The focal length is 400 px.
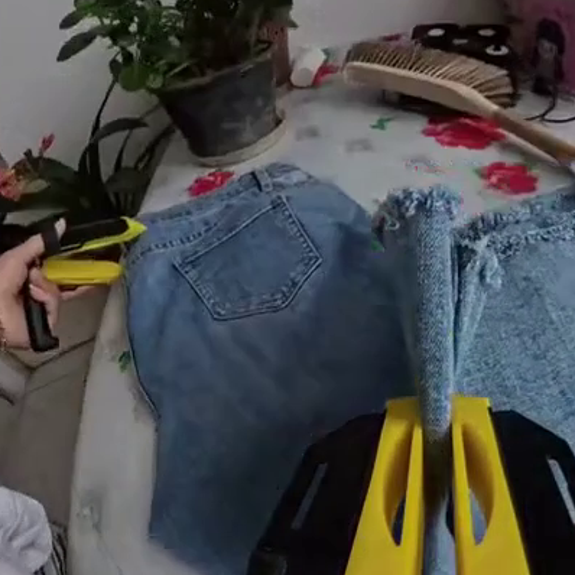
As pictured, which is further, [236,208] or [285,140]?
[285,140]

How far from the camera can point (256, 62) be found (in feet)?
2.038

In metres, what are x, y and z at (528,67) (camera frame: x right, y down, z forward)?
(0.430, -0.482, 0.690)

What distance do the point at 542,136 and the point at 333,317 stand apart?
425 mm

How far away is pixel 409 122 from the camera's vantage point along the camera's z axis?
0.690 m

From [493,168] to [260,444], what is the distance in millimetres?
483

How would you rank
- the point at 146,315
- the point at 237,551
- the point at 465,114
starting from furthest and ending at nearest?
the point at 465,114, the point at 146,315, the point at 237,551

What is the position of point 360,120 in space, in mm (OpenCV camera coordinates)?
(116, -313, 742)

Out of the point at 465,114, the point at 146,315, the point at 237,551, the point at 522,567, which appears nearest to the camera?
the point at 522,567

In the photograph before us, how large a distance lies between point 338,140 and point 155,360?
48.0cm

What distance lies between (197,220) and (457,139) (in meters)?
0.408

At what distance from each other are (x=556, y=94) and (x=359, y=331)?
2.231 ft

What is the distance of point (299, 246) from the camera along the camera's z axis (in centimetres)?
45.8

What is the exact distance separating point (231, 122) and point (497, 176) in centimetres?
42.5

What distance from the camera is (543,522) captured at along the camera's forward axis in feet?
0.186

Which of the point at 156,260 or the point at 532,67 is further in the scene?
the point at 532,67

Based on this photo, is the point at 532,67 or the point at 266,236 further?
the point at 532,67

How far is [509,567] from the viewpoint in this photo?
5.0 centimetres

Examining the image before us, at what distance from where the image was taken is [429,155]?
0.594m

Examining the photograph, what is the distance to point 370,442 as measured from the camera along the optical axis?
0.093 metres

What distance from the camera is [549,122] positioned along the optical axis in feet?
1.965

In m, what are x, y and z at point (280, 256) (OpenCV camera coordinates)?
(-0.008, -0.034, 0.457)

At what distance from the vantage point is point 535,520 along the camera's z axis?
0.058m
